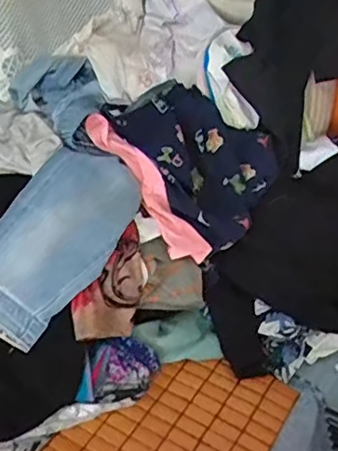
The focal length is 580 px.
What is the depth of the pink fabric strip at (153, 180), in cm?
84.1
